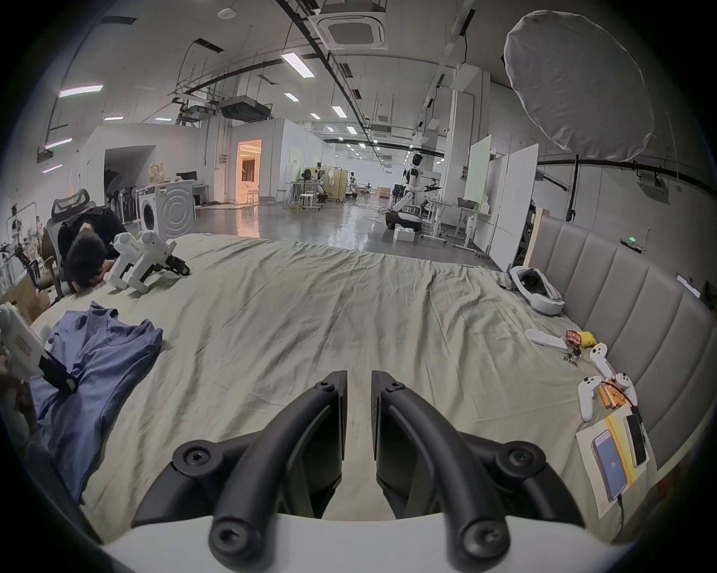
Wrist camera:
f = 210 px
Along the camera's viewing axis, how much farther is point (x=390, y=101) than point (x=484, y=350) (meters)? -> 4.881 meters
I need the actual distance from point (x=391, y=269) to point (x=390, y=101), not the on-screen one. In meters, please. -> 7.696 meters
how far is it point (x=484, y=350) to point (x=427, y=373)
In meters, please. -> 0.170 meters
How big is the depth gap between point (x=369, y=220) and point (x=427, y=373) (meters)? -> 4.363 meters
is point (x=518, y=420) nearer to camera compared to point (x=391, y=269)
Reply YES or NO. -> YES
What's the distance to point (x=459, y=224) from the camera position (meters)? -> 4.198 meters
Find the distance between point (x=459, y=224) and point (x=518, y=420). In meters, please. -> 4.699 meters
